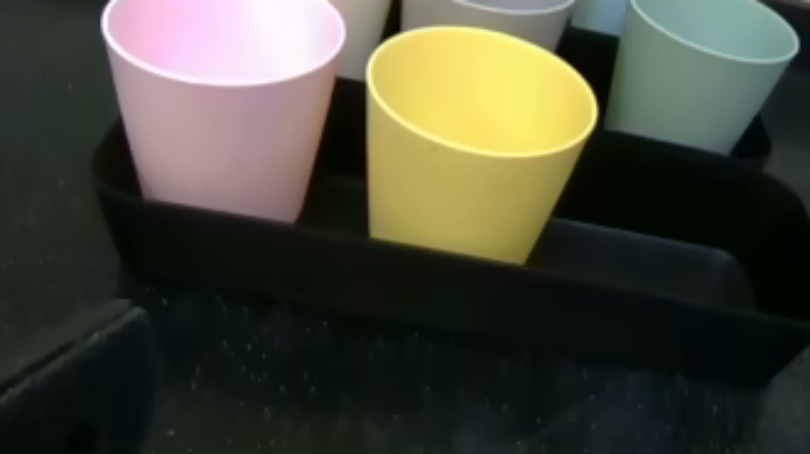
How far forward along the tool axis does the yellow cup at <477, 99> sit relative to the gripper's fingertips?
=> The axial distance from the jaws to the yellow cup at <477, 99> is 7.7 inches.
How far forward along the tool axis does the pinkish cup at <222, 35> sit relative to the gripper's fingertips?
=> The axial distance from the jaws to the pinkish cup at <222, 35> is 7.4 inches.
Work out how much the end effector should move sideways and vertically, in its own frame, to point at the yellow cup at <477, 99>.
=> In the end effector's frame, pointing the fingers straight at the yellow cup at <477, 99> calls for a shift of 0.7 inches left and 1.9 inches down.
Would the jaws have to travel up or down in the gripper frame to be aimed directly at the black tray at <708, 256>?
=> For pointing at the black tray at <708, 256>, the required vertical shift in the gripper frame is down.
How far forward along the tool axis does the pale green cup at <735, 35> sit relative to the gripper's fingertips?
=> The axial distance from the jaws to the pale green cup at <735, 35> is 11.2 inches.
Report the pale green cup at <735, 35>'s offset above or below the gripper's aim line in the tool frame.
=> The gripper's vertical error to the pale green cup at <735, 35>, expressed in its own frame, is 2.2 inches down.
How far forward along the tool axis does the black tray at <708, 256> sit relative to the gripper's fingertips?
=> The axial distance from the jaws to the black tray at <708, 256> is 8.6 inches.
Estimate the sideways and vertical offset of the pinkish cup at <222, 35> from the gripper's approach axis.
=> Aligning the claw with the pinkish cup at <222, 35> in gripper coordinates takes 4.2 inches left and 0.9 inches down.
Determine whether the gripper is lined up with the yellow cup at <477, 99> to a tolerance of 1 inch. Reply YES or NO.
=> NO
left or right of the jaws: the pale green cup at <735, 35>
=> The lateral correction needed for the pale green cup at <735, 35> is to the right.
